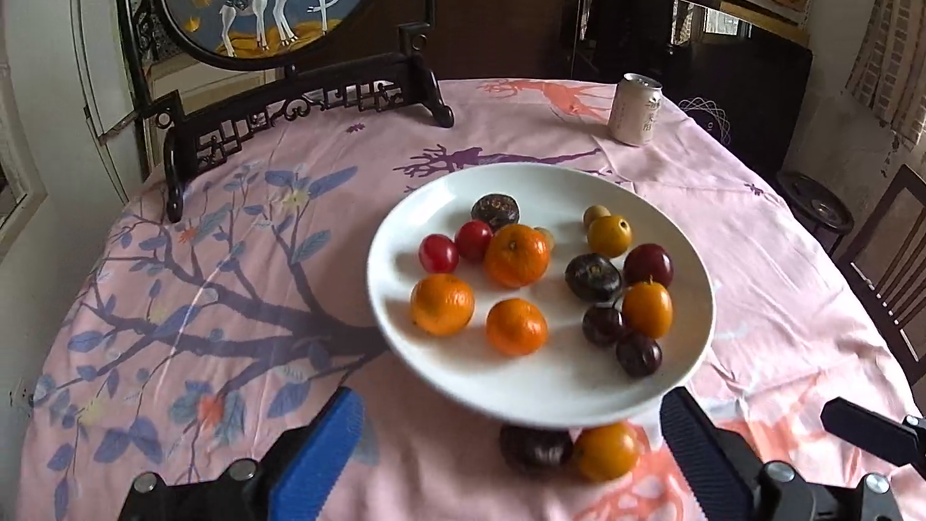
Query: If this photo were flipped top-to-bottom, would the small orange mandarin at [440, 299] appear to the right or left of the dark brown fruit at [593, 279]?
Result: Left
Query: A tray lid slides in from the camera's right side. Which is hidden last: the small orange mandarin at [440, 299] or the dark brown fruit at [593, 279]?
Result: The small orange mandarin
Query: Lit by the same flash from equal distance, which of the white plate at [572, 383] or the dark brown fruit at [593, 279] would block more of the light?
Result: The white plate
